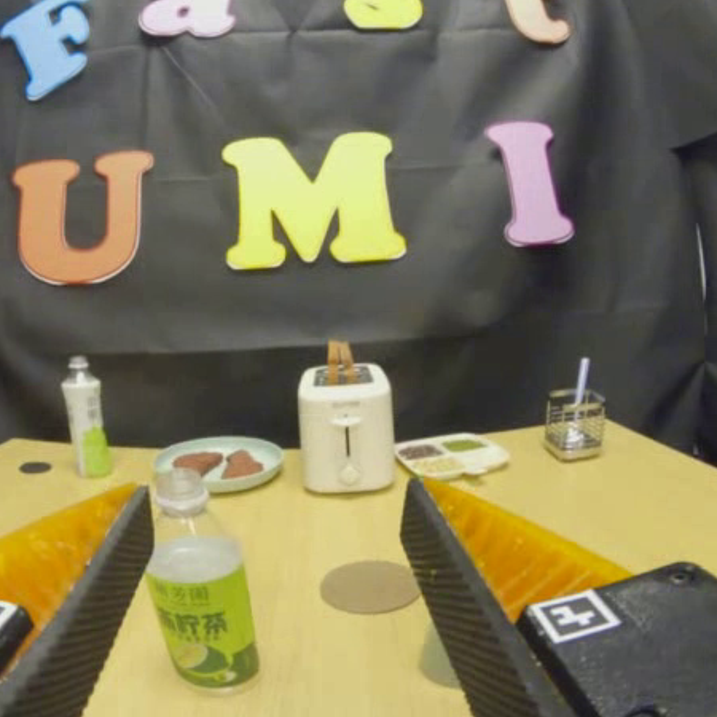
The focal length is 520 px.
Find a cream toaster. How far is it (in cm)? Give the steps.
Location: (344, 387)
Endpoints: (298, 420), (392, 414)
Span in pixels = √((392 - 298)² + (420 - 414)²) = 94 px
Real span ≈ 11.7 cm
Distance from the camera = focal length × real span / span in pixels = 520 × 11.7 / 94 = 64.7 cm
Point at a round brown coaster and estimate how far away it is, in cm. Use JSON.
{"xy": [373, 587], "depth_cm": 37.3}
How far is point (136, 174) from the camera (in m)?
0.976
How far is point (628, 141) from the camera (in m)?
0.963
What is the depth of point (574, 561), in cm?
8.6
